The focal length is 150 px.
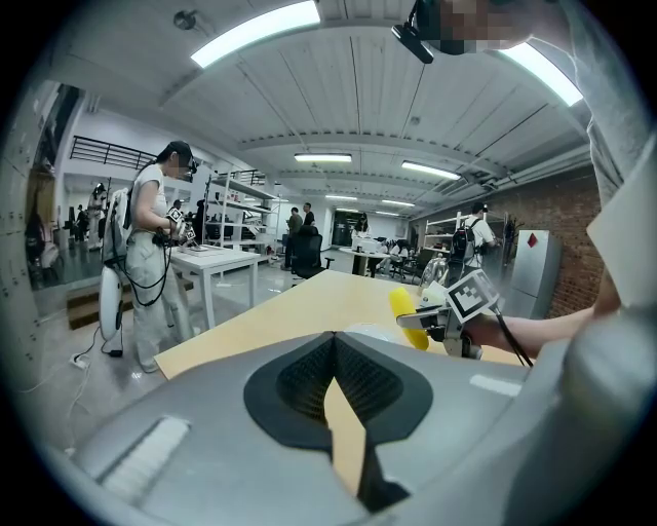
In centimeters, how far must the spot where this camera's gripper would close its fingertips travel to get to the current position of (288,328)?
32.5

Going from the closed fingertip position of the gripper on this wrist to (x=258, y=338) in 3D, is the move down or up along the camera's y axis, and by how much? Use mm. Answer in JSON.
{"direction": "down", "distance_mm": 134}

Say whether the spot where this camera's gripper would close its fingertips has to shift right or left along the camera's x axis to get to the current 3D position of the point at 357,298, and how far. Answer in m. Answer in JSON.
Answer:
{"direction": "right", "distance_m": 0.115}

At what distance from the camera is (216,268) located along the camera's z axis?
858 millimetres

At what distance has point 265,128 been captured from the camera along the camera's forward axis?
224.3 centimetres

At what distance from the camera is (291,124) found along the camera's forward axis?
6.976ft

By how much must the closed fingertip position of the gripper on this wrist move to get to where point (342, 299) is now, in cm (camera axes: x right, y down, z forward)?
(4.5, 11.3, 51.1)

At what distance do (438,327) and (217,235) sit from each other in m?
4.008

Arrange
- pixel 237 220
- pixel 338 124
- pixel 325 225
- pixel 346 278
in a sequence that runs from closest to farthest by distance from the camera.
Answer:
pixel 346 278, pixel 338 124, pixel 237 220, pixel 325 225

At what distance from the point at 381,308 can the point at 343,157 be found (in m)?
2.935

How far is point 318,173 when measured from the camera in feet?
13.906

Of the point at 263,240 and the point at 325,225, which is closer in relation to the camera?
the point at 263,240

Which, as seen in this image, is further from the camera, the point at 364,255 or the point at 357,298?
the point at 364,255

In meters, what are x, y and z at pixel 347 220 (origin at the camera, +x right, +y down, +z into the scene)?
(0.619, -1.333, 5.195)

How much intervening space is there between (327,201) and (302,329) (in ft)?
16.448

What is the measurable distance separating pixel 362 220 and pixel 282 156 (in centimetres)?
259.1

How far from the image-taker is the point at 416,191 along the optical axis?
4.291 meters

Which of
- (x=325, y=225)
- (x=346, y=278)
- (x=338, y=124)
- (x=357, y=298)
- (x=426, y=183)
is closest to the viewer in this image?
(x=357, y=298)

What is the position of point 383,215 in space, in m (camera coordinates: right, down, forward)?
(1.818, -1.479, 4.940)

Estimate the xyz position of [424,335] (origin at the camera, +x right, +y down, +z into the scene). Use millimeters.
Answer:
(206, 166, 284)

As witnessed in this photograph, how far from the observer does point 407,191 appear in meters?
4.359

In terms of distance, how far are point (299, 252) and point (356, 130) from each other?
230.2 cm

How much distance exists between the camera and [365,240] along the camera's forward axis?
268.0 centimetres

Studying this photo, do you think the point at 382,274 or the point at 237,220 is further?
the point at 382,274

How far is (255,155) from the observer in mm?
3274

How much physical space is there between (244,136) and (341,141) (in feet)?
6.516

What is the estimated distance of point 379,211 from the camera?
4844 millimetres
